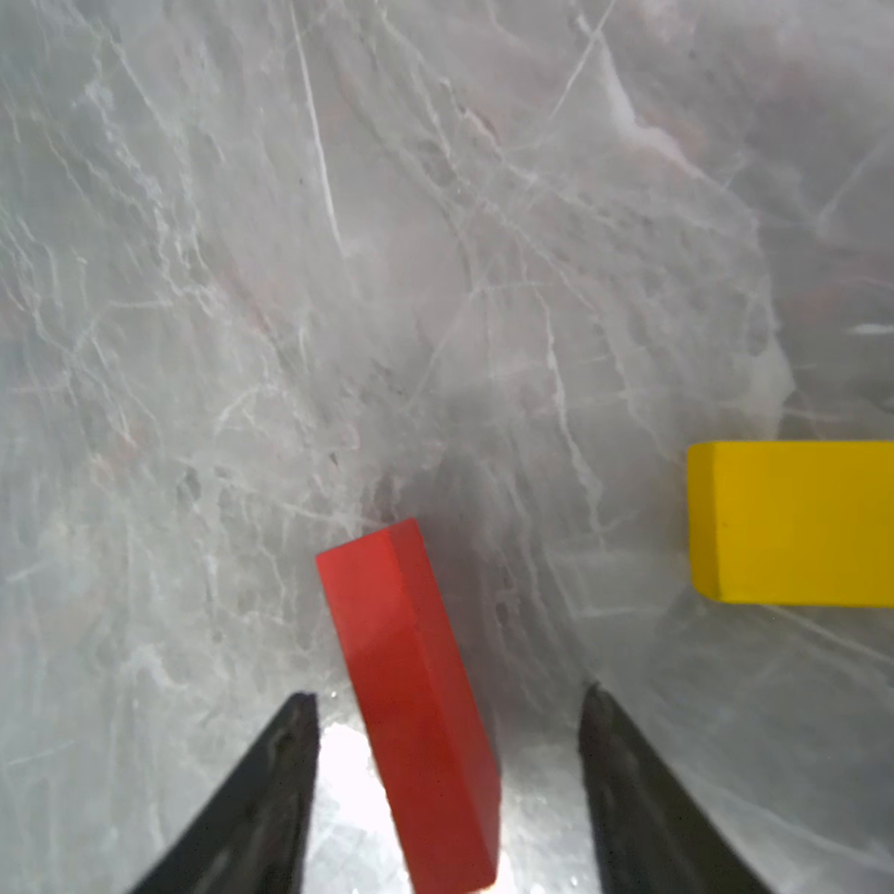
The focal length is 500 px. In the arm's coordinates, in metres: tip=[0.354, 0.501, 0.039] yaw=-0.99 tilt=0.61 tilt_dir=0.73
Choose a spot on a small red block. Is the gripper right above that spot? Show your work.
Small red block: at (411, 696)
Going straight down, the gripper lands at: (432, 723)
Error right in the picture ≈ -0.002 m
Error up in the picture ≈ 0.007 m
Picture right, in the arm's axes = (cos(yaw), sin(yaw)) = (cos(-0.99), sin(-0.99)) = (0.549, -0.836)
Picture up, in the arm's axes = (-sin(yaw), cos(yaw)) = (0.836, 0.549)
Move = error right × picture right + error up × picture up = -0.002 × (0.549, -0.836) + 0.007 × (0.836, 0.549) = (0.005, 0.006) m
New position = tip + move = (0.354, 0.501) + (0.005, 0.006) = (0.359, 0.507) m
Length of the move = √(0.005² + 0.006²) = 0.008 m
Lined up (within 0.02 m)? 0.008 < 0.02, so yes
